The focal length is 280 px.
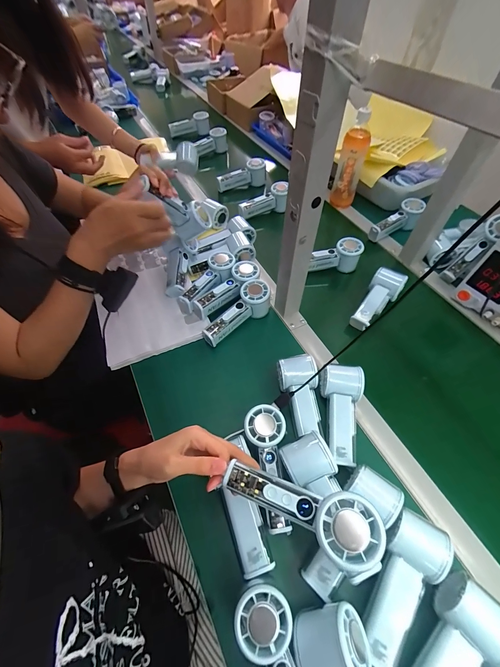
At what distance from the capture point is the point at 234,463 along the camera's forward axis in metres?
0.300

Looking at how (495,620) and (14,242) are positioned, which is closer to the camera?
(495,620)

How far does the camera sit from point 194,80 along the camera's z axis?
5.340 ft

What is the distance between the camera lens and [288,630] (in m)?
0.280

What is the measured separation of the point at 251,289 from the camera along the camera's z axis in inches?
21.48

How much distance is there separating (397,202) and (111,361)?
830 millimetres

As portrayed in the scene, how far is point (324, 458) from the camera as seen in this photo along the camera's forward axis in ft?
1.167

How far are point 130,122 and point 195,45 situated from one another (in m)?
1.238

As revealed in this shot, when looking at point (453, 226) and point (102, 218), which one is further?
point (453, 226)

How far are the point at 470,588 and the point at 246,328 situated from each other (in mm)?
457

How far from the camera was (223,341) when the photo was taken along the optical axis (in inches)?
21.69

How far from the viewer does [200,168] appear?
1084mm

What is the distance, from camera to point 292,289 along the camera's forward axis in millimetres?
519

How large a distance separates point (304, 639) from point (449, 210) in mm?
718

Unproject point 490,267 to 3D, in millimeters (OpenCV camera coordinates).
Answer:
(449, -122, 524)

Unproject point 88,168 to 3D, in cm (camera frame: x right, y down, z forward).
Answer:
(-40.0, -41.0, 69.7)

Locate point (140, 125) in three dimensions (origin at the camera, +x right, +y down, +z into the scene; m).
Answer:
(-0.507, -0.965, 1.302)

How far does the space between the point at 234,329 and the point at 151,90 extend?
1.959 m

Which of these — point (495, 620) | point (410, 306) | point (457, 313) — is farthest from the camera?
point (410, 306)

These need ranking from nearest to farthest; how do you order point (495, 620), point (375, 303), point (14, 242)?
point (495, 620) < point (14, 242) < point (375, 303)

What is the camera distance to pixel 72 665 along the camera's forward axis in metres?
0.217

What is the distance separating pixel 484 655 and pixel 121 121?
70.56 inches

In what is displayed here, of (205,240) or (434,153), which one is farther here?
(434,153)
